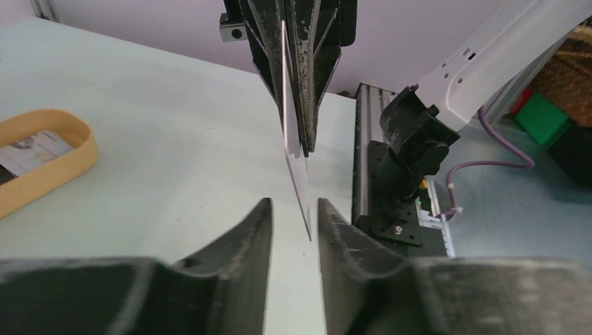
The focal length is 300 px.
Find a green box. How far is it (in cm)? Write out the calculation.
Location: (544, 117)
Endpoints: (525, 105), (560, 136)
Size in the image = sqrt((560 - 525)^2 + (136 - 105)^2) = 47 px
True size: about 10.3 cm
Distance from the camera = focal length * true size / size in the image = 300 * 10.3 / 47 = 65.7 cm
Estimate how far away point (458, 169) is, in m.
0.531
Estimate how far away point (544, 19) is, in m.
0.272
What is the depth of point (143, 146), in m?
0.428
